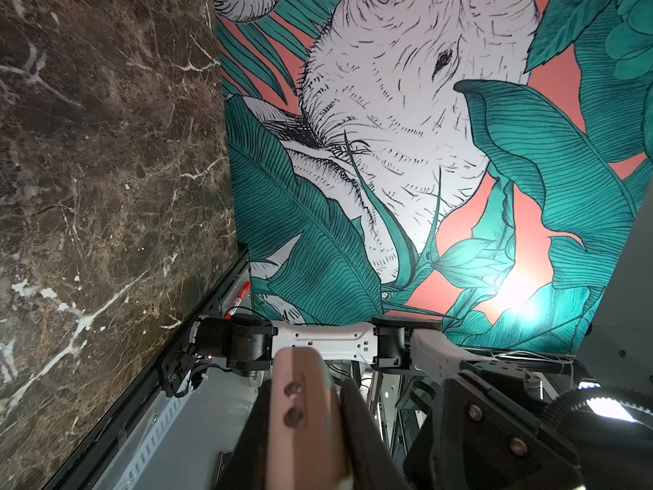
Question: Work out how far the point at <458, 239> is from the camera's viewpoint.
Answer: That's 28.5 in.

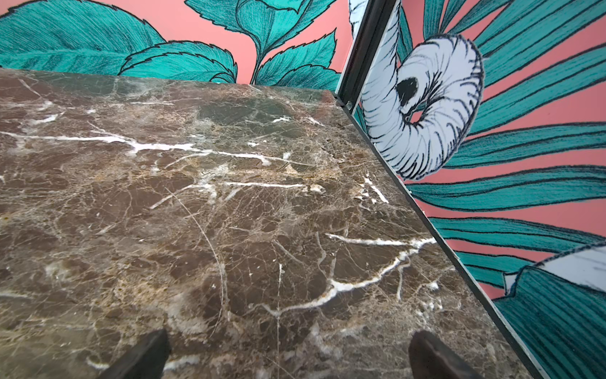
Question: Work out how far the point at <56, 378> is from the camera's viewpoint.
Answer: That's 4.6 in.

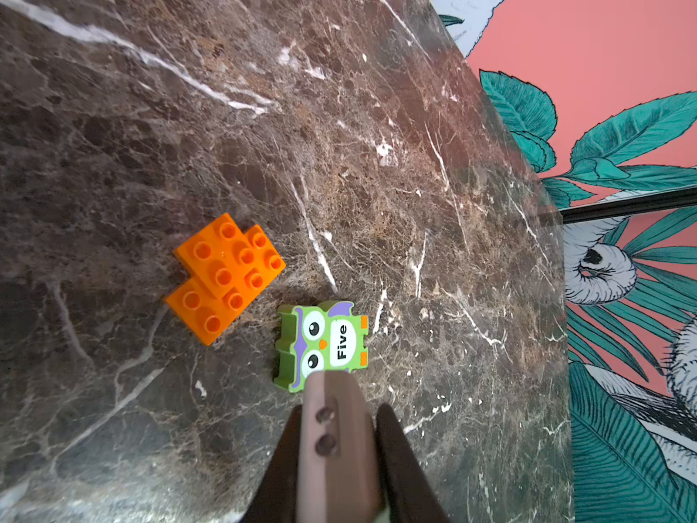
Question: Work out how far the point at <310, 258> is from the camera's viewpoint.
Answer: That's 8.5 in.

